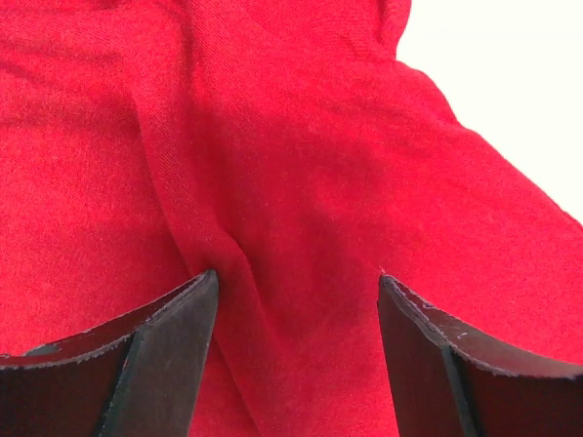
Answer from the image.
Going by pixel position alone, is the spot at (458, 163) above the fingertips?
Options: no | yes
yes
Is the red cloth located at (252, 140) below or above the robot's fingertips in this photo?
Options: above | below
above
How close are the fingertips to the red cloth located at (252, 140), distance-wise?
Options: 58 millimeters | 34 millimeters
58 millimeters
